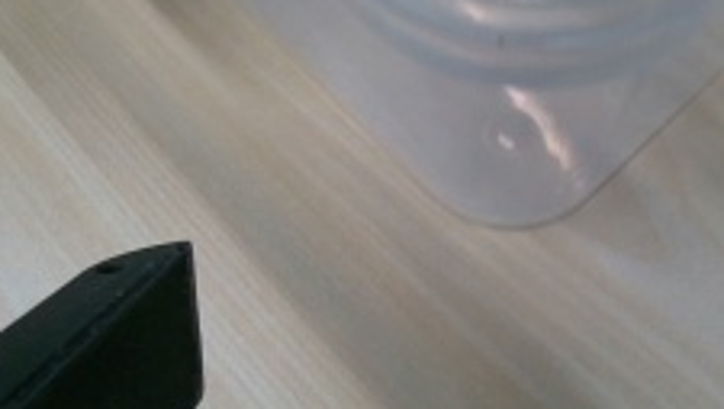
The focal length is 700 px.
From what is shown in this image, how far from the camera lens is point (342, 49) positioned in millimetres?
209

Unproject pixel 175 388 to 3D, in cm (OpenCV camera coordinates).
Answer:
(-2.3, 2.3, 8.9)

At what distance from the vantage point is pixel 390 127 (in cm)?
19.9

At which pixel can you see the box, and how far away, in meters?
[516, 152], 0.190 meters

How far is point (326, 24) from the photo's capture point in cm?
21.3

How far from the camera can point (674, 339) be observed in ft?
0.550

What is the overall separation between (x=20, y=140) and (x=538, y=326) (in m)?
0.156

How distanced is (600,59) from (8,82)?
0.573 ft

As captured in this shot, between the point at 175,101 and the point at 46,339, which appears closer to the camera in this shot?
the point at 46,339

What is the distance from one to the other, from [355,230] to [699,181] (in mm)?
94

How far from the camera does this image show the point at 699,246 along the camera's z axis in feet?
0.571

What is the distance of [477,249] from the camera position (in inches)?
7.22

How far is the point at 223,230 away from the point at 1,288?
0.061m

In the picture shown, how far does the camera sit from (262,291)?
0.621 ft

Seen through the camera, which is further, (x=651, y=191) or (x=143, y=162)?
(x=143, y=162)

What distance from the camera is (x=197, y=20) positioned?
220 millimetres

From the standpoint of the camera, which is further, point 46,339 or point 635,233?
point 635,233

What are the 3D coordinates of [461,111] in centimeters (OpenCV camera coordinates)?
(2.9, -2.6, 19.7)
